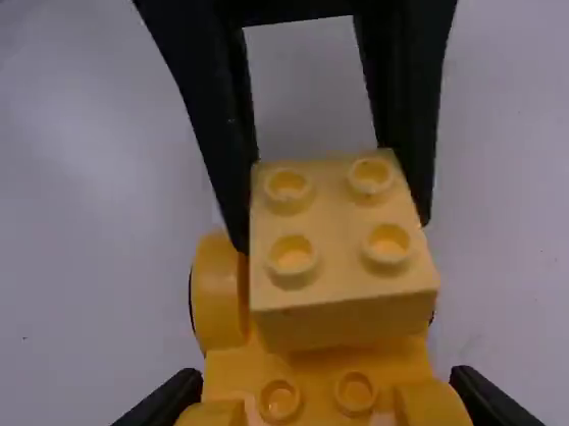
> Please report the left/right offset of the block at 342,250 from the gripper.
right 0.2 cm
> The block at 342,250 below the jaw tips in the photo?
no
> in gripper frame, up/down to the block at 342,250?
up 4.1 cm
